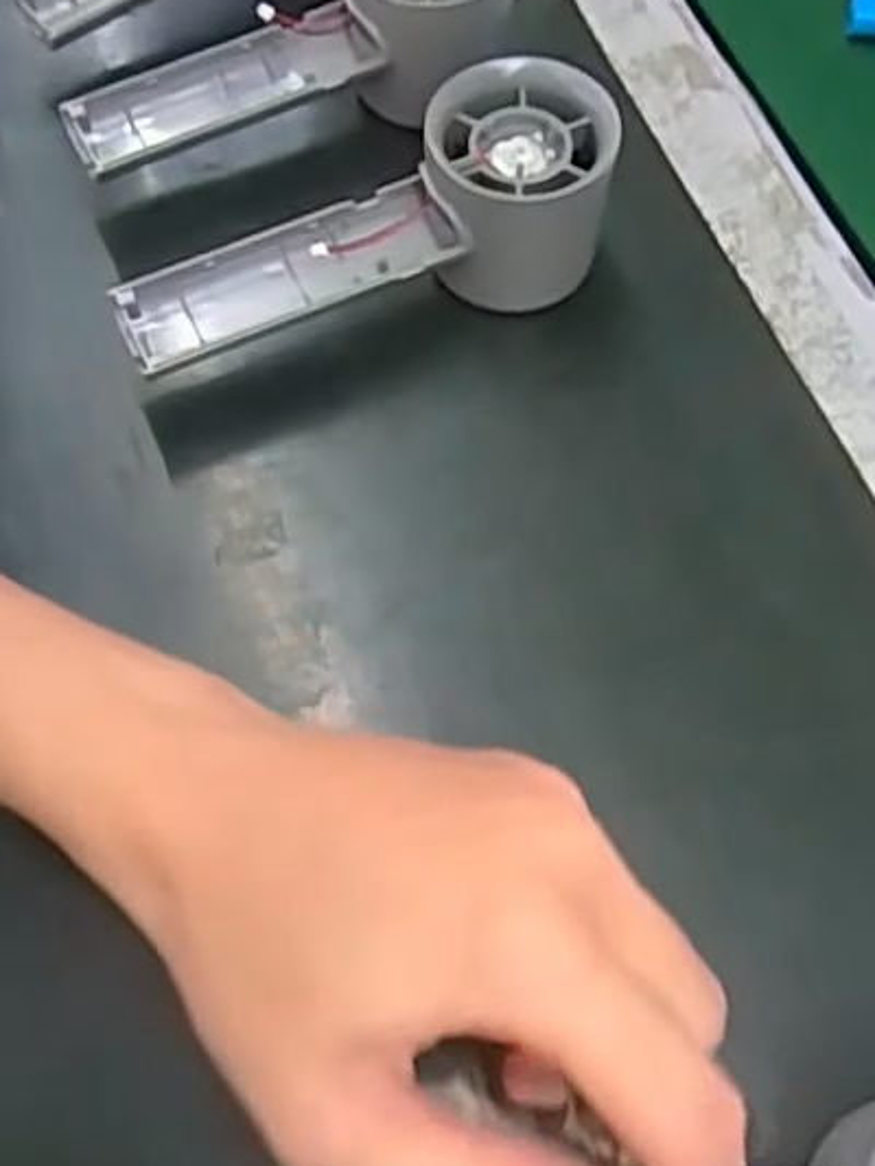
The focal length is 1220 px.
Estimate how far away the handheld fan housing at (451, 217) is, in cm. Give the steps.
Edges: (143, 378), (605, 91)
Physical size ~ 16.9 cm
Apparent size = sqrt((605 - 143)**2 + (378 - 91)**2) = 544 px
Distance = focal length * physical size / apparent size = 1220 * 16.9 / 544 = 37.9 cm
